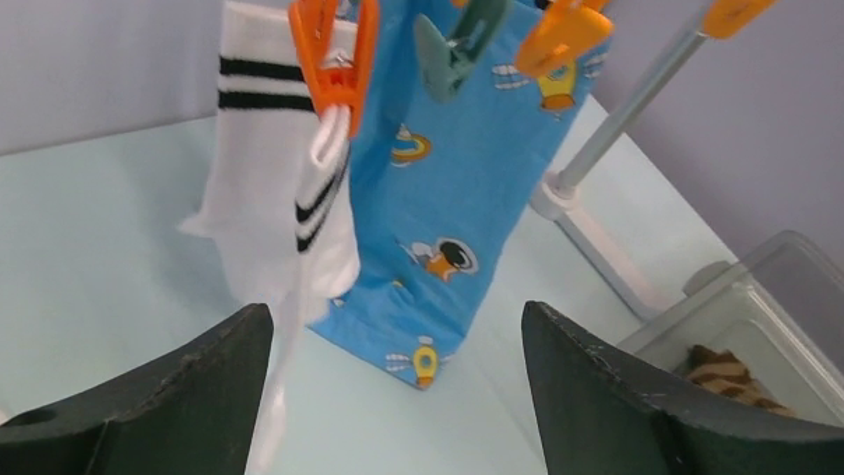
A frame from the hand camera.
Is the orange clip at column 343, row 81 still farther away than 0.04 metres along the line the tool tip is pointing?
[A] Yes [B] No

[A]

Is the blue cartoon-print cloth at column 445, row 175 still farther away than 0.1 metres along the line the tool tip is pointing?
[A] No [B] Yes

[B]

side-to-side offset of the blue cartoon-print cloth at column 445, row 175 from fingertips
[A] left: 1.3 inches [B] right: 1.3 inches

[B]

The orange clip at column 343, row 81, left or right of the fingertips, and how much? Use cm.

left: 2.0 centimetres

